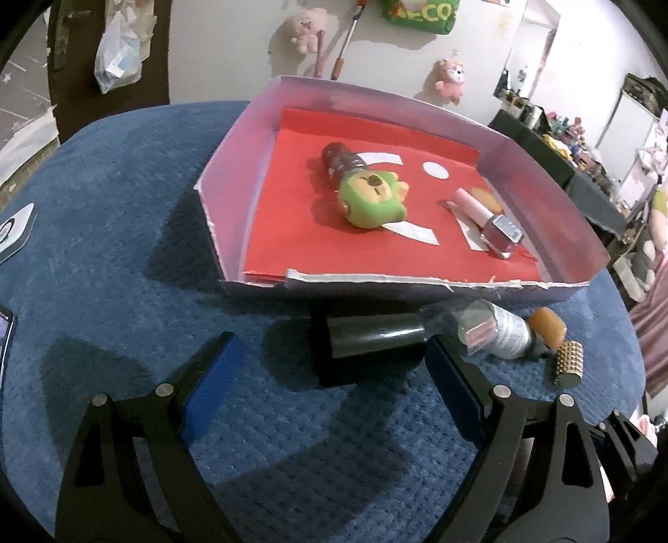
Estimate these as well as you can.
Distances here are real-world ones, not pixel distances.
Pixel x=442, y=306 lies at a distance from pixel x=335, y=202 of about 11.0 cm.
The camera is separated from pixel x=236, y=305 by 12.6 cm.
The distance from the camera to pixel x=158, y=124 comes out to 24.9 cm.
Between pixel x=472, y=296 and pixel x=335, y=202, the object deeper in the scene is pixel x=335, y=202.
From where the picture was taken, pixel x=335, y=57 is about 90.2 cm away.
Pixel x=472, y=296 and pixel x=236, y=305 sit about 12.4 cm from each other.
